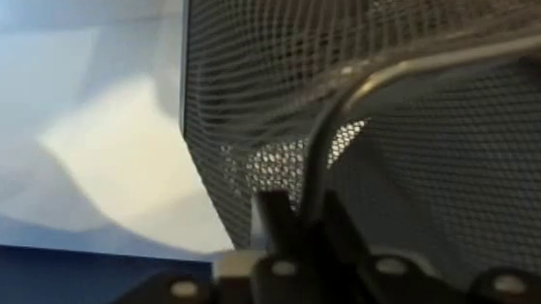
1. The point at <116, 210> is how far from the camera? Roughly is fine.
About 40 centimetres.
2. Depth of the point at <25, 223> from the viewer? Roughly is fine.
About 38 centimetres.
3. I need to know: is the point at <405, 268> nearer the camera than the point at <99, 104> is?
Yep.
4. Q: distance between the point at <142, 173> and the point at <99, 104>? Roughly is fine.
About 6 centimetres.
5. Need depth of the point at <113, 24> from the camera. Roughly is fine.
About 31 centimetres.
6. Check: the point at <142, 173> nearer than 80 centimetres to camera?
Yep.
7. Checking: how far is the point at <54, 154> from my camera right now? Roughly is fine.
About 35 centimetres.
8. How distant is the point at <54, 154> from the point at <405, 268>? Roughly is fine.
About 26 centimetres.
